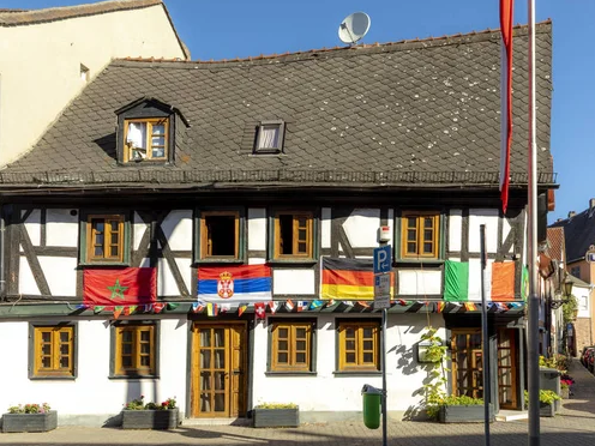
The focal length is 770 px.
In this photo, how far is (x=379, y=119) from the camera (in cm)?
1801

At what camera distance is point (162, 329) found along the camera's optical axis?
1610 centimetres

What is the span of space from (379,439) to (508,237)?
5.07 m

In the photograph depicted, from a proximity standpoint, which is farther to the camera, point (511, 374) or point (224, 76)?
point (224, 76)

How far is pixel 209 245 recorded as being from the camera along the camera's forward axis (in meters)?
16.3

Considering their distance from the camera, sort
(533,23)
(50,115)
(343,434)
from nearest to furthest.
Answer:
(533,23), (343,434), (50,115)

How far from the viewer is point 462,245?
16.0m

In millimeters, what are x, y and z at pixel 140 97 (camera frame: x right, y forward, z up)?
(-3736, 18337, 2992)

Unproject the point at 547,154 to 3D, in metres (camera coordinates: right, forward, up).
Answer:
(5.33, 16.34, 1.47)

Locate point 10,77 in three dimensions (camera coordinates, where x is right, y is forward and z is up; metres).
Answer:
(-6.29, 16.83, 3.19)

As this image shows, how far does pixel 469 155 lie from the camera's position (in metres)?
16.5

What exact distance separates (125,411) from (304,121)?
769cm

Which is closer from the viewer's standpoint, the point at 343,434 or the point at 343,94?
the point at 343,434

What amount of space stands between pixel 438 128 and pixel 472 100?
1.42 m

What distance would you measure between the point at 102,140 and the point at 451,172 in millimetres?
8034

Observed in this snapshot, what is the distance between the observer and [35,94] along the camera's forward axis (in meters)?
17.7

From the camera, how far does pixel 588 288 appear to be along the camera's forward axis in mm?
63998

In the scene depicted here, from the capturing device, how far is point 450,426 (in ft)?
49.8

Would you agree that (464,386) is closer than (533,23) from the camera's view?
No

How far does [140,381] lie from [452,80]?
10253mm

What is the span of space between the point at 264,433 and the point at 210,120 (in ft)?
25.2

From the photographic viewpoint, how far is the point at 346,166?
16.4 m

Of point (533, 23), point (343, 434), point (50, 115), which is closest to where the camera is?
point (533, 23)
